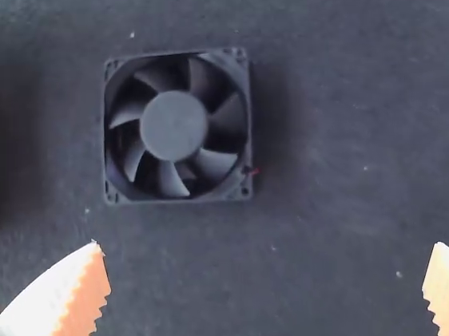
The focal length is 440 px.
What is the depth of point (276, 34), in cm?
28.9
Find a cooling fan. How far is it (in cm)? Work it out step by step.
Location: (178, 144)
Endpoints: (175, 53), (179, 201)
Size in pixels = sqrt((179 - 175)^2 + (201 - 53)^2) = 148 px
Real size: about 9.2 cm
Distance from the camera = focal length * real size / size in pixels = 440 * 9.2 / 148 = 27.4 cm
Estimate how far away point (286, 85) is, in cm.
29.0
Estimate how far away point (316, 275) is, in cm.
29.5
